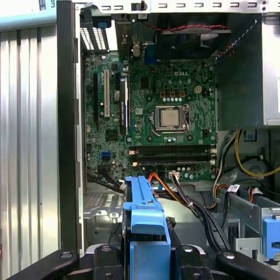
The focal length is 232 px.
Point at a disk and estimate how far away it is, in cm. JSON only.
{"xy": [145, 216], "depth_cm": 12.2}
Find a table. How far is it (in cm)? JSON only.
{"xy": [24, 146], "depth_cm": 45.0}
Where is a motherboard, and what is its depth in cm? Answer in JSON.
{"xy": [157, 111], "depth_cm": 42.6}
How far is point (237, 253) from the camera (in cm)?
10.6
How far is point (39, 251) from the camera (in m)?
0.451
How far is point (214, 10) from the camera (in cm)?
27.7
